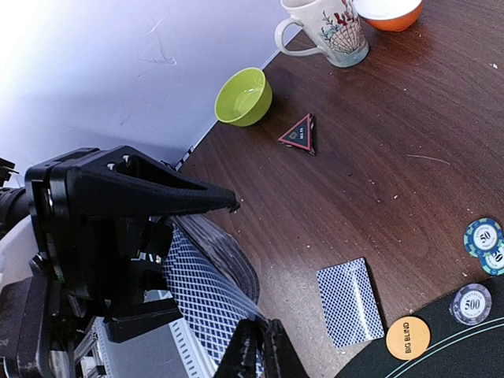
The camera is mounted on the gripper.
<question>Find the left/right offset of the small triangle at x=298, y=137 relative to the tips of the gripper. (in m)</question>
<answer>0.061 meters right</answer>
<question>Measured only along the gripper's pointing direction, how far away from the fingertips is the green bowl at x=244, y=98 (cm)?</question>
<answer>44.5 centimeters</answer>
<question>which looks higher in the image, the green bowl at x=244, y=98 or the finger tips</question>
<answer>the green bowl at x=244, y=98</answer>
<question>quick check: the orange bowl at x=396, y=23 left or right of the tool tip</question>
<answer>right</answer>
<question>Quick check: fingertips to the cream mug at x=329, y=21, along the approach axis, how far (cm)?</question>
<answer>29.6 centimeters</answer>
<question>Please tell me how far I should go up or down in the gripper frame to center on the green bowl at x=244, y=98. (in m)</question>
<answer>0.047 meters up</answer>
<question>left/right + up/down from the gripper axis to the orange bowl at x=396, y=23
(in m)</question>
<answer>0.202 meters right and 0.186 meters up</answer>
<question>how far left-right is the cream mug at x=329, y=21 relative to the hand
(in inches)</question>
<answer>3.8 inches right</answer>
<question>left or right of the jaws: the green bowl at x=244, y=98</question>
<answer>left</answer>
